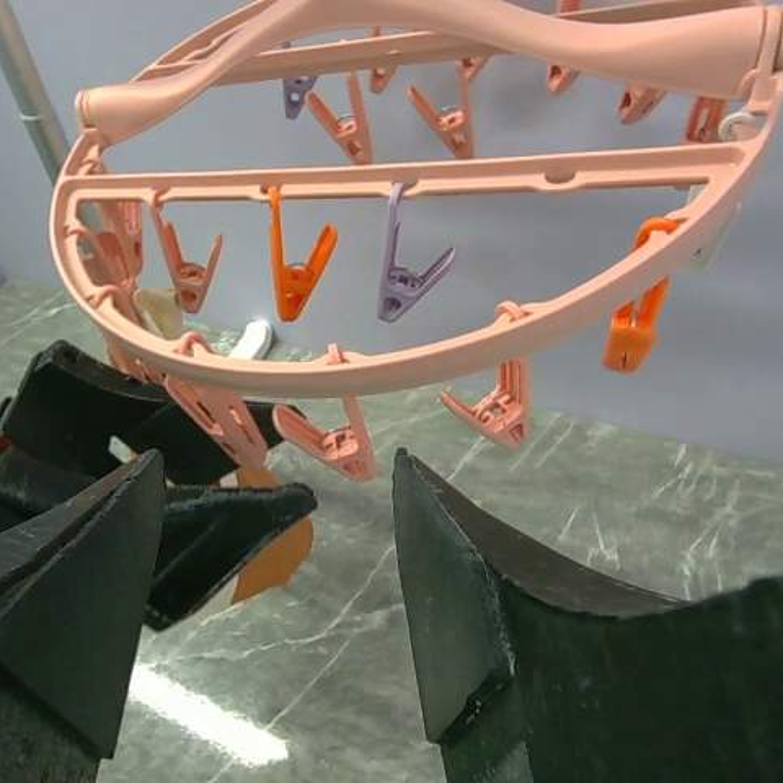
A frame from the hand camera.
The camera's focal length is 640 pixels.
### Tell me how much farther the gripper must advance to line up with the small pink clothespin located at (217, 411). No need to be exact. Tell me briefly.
Approximately 93 mm.

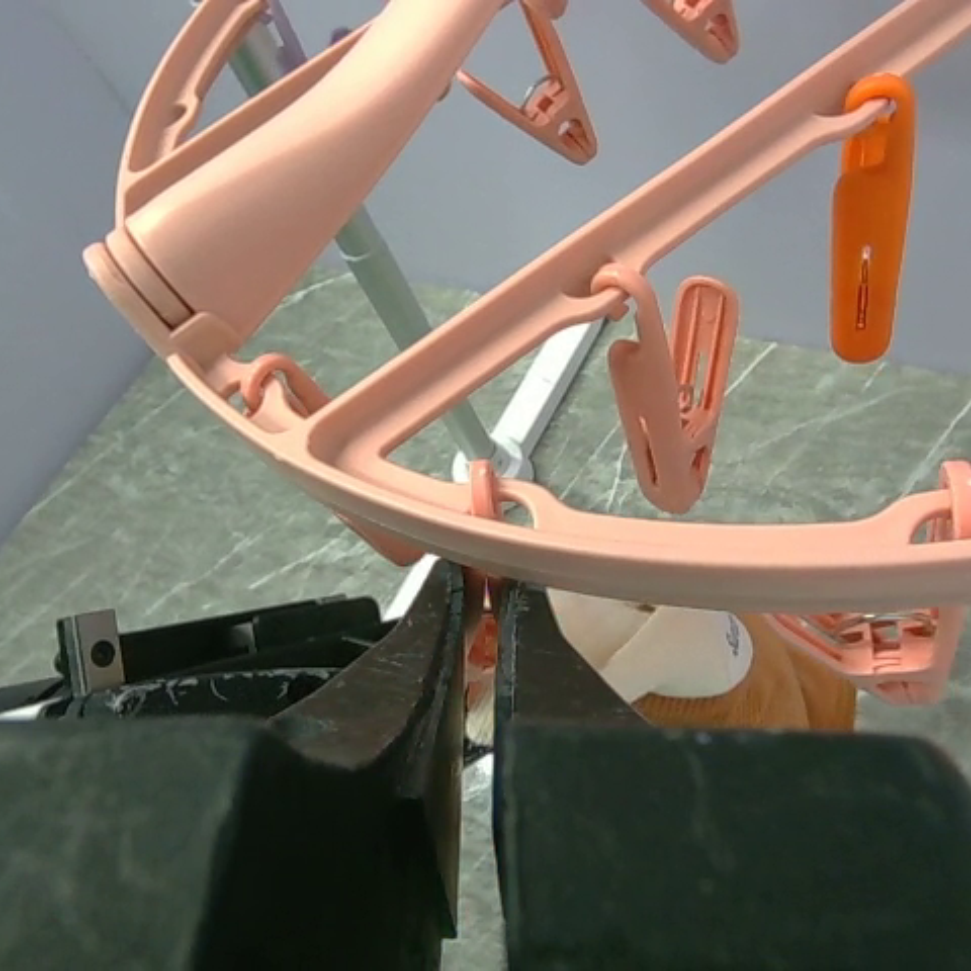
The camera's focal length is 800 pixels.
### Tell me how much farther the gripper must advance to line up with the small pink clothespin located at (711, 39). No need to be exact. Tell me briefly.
Approximately 205 mm.

